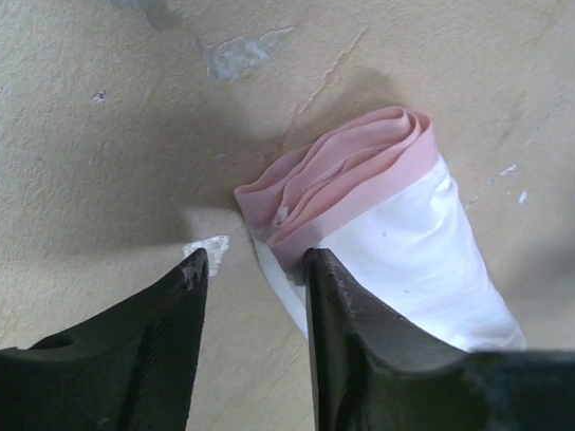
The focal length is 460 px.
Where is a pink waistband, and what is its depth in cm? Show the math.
Pixel: (368, 158)
Endpoints: (257, 233), (423, 115)
Apparent span = √((423 - 257)² + (233 - 115)²) = 204 px
Physical span ≈ 7.3 cm
Distance from the camera = focal length × physical span / apparent span = 460 × 7.3 / 204 = 16.5 cm
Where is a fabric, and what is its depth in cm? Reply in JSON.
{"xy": [356, 195], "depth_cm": 15.6}
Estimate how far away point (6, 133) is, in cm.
12.2
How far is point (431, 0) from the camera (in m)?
0.153
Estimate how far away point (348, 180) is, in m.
0.156
